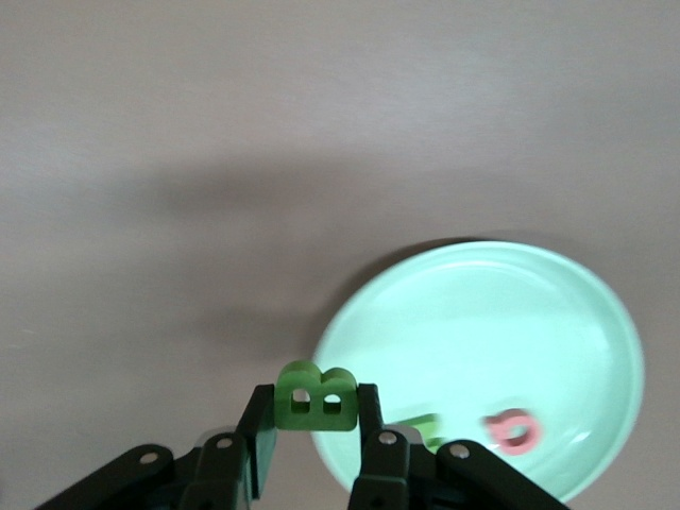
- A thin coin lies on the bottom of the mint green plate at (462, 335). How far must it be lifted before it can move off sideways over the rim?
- 1.0 in
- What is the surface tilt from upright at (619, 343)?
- 30 degrees
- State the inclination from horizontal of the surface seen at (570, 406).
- 16 degrees
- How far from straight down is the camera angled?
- 14 degrees
